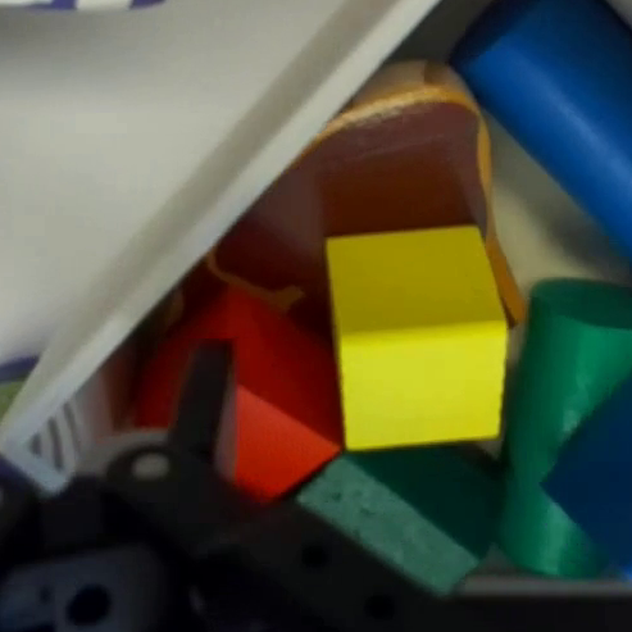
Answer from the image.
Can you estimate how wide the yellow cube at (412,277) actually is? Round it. 3cm, roughly.
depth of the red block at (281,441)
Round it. Maybe 18cm.
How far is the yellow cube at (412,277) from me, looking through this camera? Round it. The depth is 18cm.
